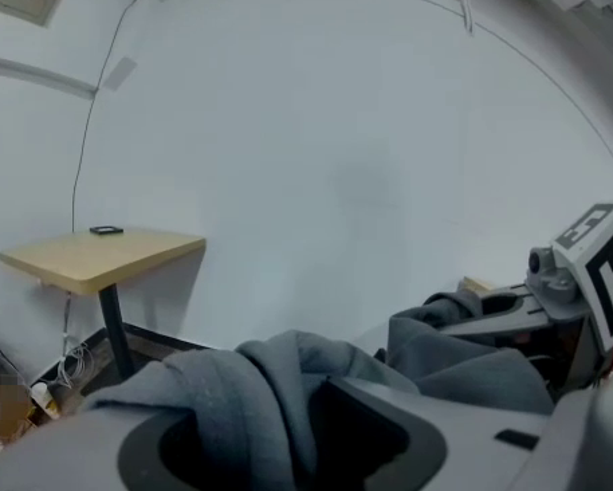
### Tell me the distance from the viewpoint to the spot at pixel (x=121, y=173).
74.7cm.

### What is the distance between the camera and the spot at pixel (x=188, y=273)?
83.8cm.

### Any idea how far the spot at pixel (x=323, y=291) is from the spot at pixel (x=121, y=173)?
112.6cm.

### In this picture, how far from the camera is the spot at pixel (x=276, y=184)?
78.2cm.

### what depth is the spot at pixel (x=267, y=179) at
77.8cm.

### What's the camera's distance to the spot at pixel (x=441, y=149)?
75.2cm.

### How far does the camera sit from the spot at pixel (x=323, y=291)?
85.4cm.

